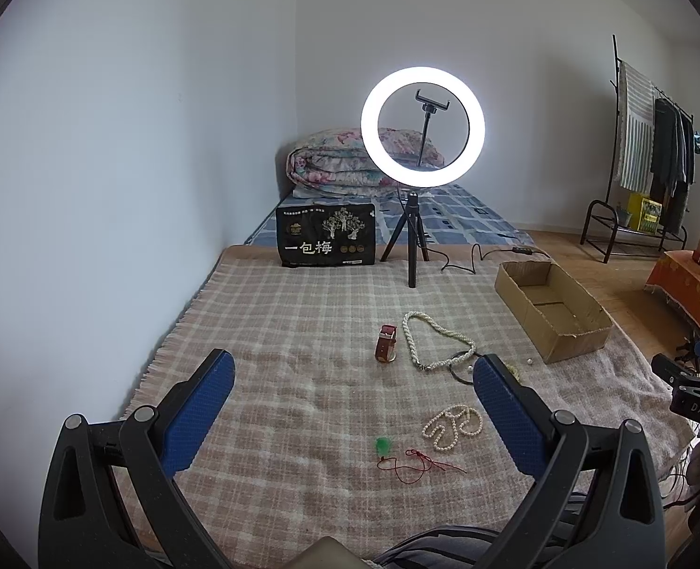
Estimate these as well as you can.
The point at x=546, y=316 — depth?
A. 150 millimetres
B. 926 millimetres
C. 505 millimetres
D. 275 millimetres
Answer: C
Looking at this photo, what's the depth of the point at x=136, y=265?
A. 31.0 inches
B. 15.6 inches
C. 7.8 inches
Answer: B
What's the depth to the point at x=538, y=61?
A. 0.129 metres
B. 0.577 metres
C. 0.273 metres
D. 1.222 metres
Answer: D
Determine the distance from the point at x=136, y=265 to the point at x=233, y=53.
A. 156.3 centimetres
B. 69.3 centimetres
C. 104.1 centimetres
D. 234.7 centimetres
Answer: B
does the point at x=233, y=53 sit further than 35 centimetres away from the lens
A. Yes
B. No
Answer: A
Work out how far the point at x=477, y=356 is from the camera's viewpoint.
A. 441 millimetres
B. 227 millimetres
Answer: A
